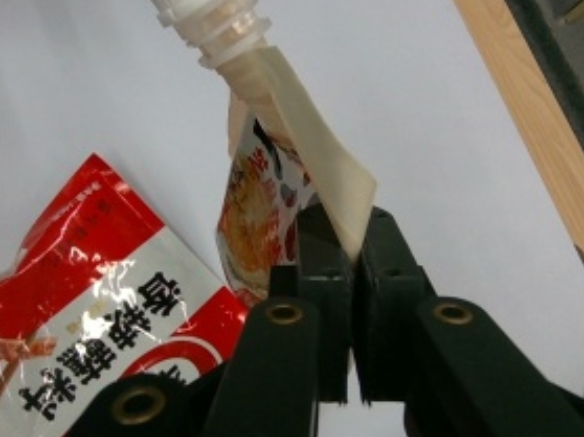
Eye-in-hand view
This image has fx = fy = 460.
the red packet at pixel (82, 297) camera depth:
28 centimetres
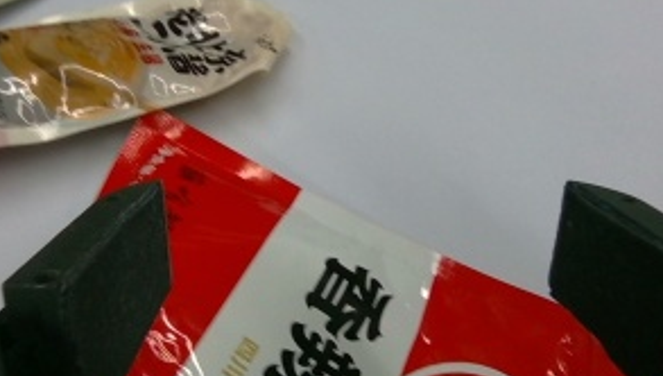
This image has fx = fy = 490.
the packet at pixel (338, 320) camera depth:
16 centimetres
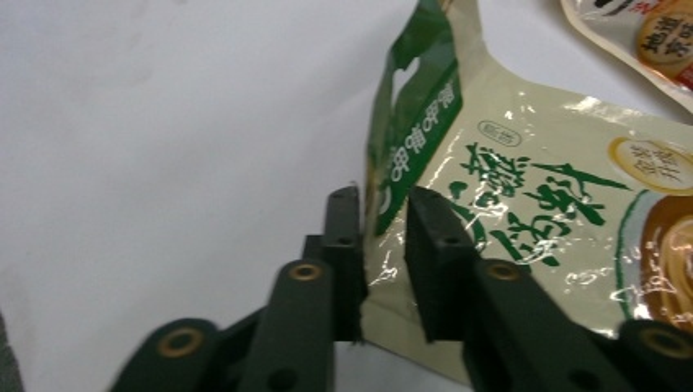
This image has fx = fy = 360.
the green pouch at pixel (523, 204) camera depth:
13 centimetres
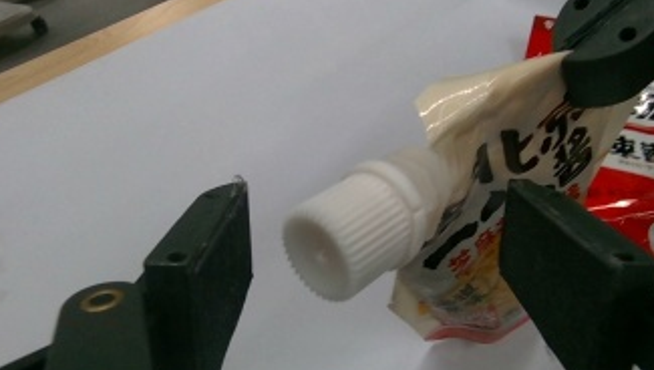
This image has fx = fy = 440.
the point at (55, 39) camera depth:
158 centimetres
